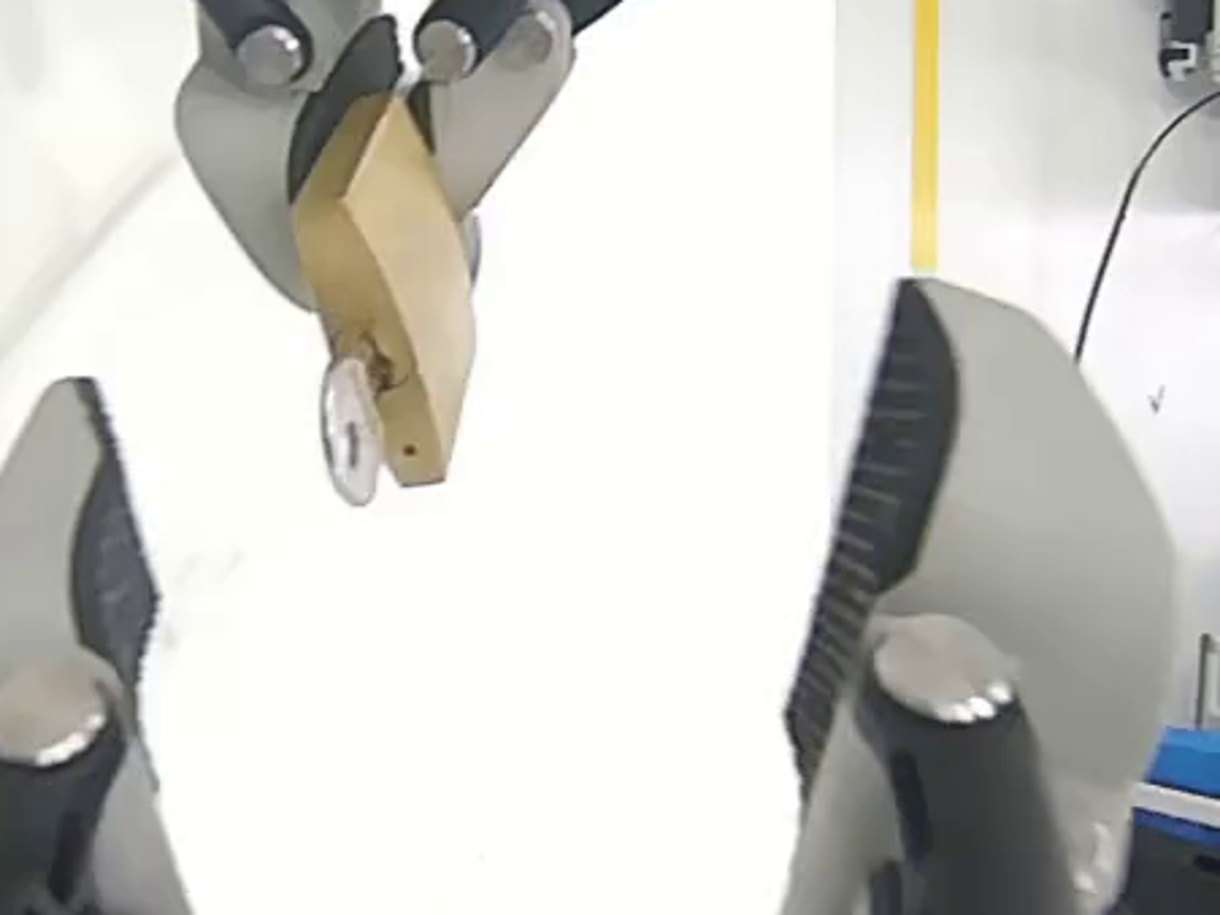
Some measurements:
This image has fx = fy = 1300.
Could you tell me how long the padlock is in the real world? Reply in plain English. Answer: I make the padlock about 0.044 m.
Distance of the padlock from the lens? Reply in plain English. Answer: It's about 0.172 m away.
